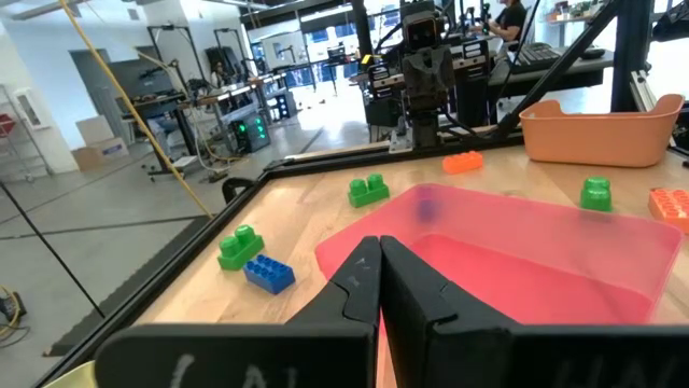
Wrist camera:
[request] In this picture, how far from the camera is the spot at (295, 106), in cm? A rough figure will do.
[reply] About 501 centimeters.
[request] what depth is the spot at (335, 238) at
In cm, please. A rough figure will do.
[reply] About 36 centimeters.
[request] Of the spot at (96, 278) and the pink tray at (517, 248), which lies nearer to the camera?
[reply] The pink tray at (517, 248).
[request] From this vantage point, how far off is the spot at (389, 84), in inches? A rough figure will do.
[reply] About 22 inches.
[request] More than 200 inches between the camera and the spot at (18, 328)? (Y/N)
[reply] N.
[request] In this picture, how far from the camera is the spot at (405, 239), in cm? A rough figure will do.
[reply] About 43 centimeters.
